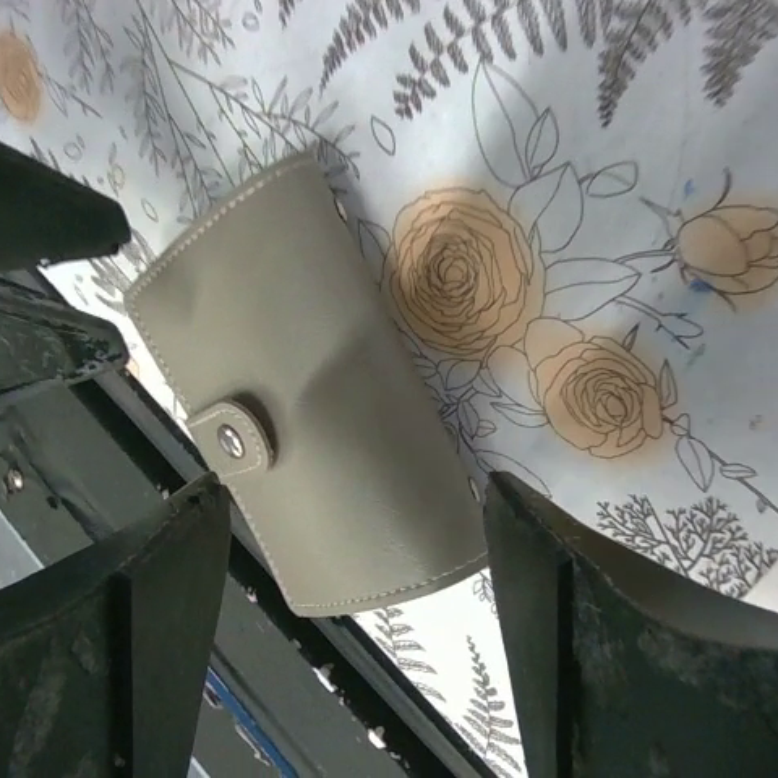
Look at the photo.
[request] Stitching this image onto the left end of a panorama, would the floral cloth near (684,198) sit nearer the stitch line than the far edge?
[reply] Yes
[request] If the robot was trying to centre the card holder near (255,303), did its aim overshoot to the left?
[reply] No
